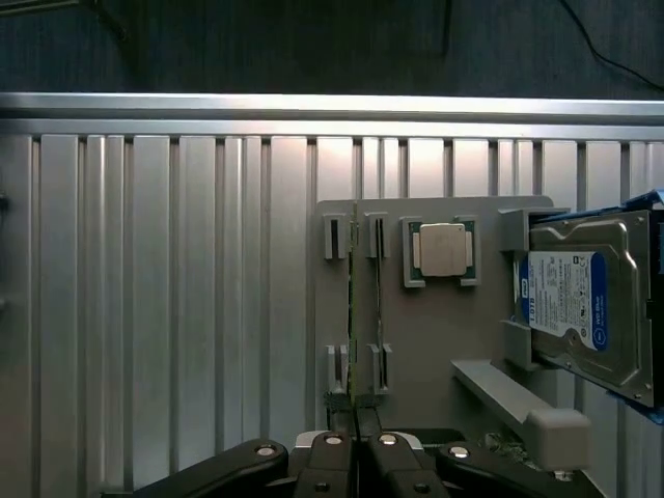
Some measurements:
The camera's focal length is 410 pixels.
[request] In a Ken Burns effect going from the hard drive to the square silver processor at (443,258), does the view drift right or left?
[reply] left
[request] On the horizontal interval spanning the centers of the square silver processor and the hard drive, which end, left or right, is the hard drive at?
[reply] right
